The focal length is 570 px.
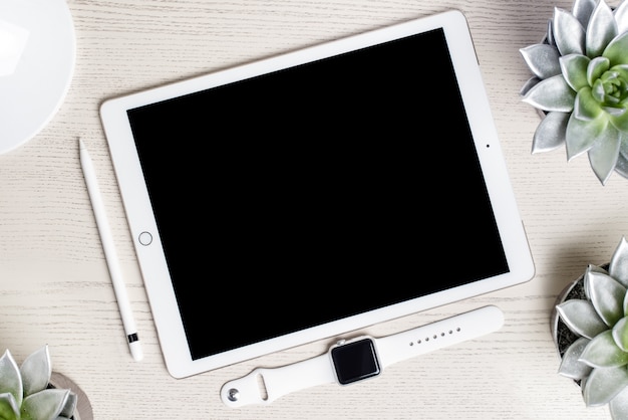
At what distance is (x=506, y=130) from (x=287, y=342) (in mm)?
315

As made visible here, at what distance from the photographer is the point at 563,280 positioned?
597mm

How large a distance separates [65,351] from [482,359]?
0.43 metres

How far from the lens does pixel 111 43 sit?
57 centimetres

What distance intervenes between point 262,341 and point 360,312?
0.10m

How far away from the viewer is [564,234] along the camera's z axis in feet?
1.96

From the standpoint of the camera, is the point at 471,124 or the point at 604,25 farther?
the point at 471,124

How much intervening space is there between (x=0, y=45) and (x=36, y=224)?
0.57 ft

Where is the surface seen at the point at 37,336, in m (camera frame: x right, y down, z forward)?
(-0.28, 0.13, 0.57)

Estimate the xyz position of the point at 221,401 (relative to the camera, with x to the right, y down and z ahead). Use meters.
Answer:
(-0.10, 0.20, 0.58)

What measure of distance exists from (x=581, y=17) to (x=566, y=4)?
0.35 feet

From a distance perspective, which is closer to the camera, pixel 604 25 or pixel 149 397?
pixel 604 25

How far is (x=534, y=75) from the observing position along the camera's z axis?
1.81 feet

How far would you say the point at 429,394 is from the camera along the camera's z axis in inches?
23.5

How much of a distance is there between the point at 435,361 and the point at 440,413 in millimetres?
55

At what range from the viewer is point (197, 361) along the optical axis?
1.88 ft

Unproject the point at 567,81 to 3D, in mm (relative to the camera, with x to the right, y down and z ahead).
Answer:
(214, -108, 479)

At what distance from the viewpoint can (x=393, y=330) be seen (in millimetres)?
591

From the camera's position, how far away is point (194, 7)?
573 millimetres

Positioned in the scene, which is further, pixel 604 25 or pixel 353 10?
pixel 353 10

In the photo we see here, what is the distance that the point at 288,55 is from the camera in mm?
569
